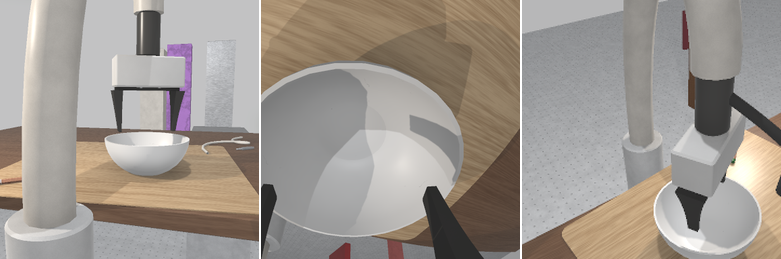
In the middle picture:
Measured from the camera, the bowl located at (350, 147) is 8 inches away.
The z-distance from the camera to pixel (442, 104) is 4 inches.
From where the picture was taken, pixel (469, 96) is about 7 inches away.
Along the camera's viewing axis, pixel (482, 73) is 7 inches out.
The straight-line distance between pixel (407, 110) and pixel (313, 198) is 5 inches.
